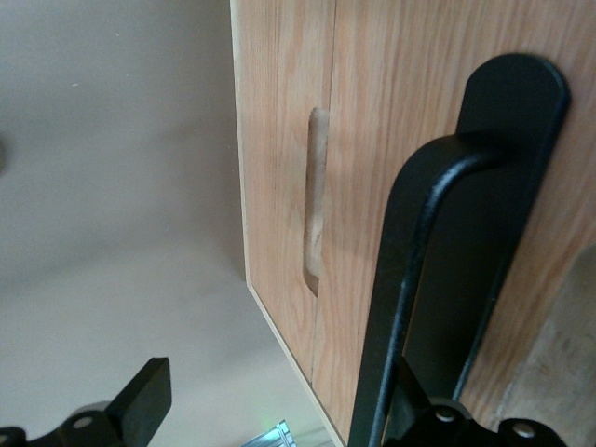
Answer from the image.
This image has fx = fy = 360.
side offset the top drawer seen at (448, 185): Right 5.1 cm
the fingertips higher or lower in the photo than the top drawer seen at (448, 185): Lower
